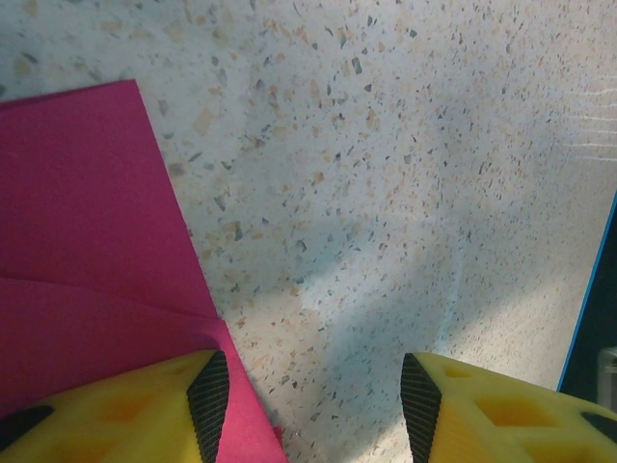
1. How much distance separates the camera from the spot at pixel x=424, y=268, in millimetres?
158 mm
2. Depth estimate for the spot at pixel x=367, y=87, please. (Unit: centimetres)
10.8 cm
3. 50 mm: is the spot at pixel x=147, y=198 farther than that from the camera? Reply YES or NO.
YES
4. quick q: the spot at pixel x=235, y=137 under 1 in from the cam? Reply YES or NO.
NO
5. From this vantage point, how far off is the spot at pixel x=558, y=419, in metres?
0.059 m
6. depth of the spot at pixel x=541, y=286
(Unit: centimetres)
30.7 cm
